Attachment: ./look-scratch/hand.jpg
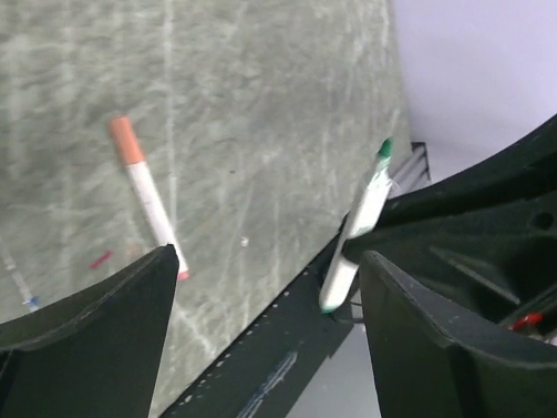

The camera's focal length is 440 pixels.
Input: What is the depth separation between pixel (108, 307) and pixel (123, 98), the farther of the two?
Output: Pixel (123, 98) is 0.190 meters farther back.
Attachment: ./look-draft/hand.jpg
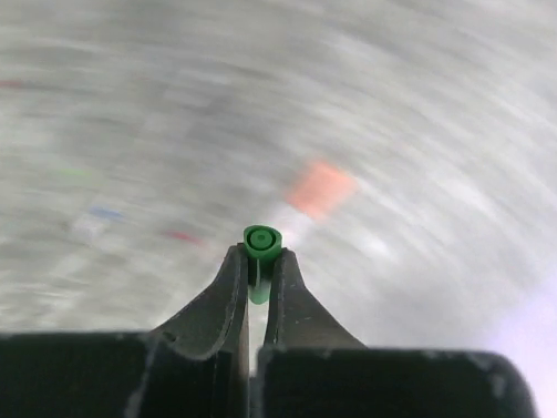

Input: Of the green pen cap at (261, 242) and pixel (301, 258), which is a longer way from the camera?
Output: Pixel (301, 258) lies farther out.
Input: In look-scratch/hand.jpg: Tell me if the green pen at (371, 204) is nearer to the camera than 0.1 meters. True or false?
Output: False
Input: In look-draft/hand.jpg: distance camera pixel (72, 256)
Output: About 0.214 meters.
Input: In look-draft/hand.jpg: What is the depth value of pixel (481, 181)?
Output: 0.313 meters from the camera.
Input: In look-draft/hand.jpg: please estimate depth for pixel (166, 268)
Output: 0.247 meters.
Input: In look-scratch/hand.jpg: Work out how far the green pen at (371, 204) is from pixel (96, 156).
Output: Roughly 0.181 meters in a straight line.
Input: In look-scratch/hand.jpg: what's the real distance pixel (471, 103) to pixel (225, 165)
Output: About 0.488 meters, straight-line.
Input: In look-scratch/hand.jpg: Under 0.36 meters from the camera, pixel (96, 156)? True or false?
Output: True
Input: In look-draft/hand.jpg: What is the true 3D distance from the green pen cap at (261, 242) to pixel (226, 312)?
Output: Estimated: 0.045 meters.
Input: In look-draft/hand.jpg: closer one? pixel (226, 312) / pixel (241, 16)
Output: Closer: pixel (226, 312)
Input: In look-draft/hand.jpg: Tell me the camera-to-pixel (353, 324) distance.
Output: Its depth is about 0.405 meters.
